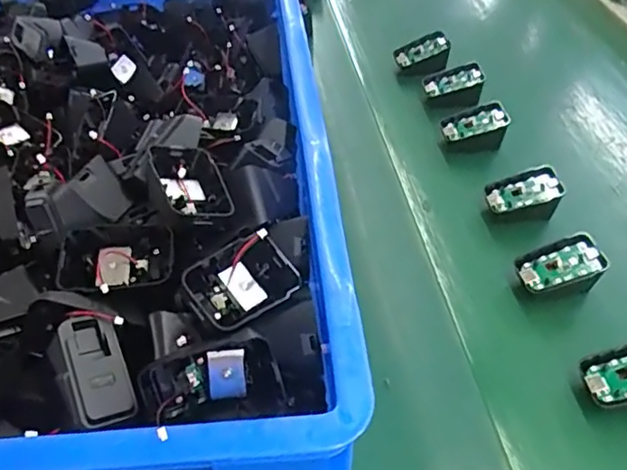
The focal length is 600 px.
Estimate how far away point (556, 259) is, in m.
0.495
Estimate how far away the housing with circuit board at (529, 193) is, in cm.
58.2
